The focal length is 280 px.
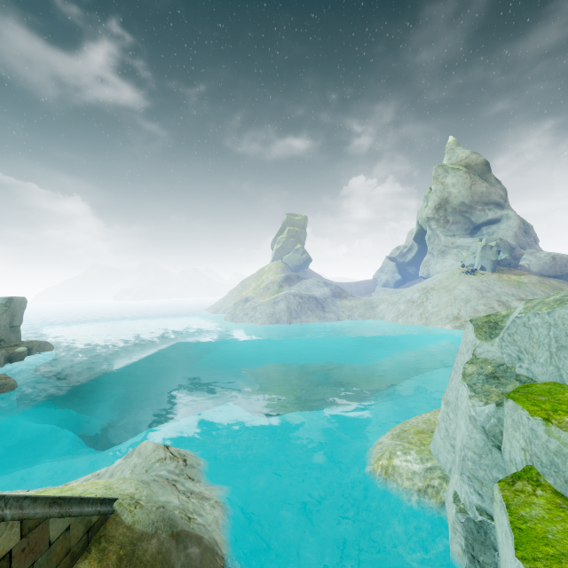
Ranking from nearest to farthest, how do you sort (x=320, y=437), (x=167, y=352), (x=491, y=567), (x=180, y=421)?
(x=491, y=567), (x=320, y=437), (x=180, y=421), (x=167, y=352)

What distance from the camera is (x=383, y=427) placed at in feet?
35.3

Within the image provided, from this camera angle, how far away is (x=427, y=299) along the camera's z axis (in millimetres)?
37781

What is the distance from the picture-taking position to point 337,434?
10484mm

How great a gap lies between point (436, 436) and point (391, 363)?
22.8m

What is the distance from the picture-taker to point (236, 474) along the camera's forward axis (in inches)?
328

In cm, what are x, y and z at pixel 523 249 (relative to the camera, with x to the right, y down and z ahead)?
(3566, -509, 4234)

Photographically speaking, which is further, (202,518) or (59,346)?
(59,346)

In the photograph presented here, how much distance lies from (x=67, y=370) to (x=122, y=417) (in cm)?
2767

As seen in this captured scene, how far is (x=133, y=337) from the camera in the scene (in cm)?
6550

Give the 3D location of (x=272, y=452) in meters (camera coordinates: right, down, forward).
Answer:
(-0.40, 5.62, 9.49)

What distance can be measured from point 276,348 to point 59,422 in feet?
73.7

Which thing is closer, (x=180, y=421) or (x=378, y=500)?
(x=378, y=500)

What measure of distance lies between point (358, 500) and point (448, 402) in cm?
346

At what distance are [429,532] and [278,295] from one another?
4040 cm

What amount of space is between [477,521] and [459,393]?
84.8 inches

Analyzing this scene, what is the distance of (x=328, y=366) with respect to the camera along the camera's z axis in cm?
3300

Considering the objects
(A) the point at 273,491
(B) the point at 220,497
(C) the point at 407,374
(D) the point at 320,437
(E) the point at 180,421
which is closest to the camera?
(B) the point at 220,497

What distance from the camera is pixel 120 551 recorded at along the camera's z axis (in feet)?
14.2

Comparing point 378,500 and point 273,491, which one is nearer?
point 378,500

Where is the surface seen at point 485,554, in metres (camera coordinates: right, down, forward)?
(3.53, 4.75, 4.99)

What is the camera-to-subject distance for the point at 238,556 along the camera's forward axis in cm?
564

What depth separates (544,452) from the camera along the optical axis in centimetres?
378
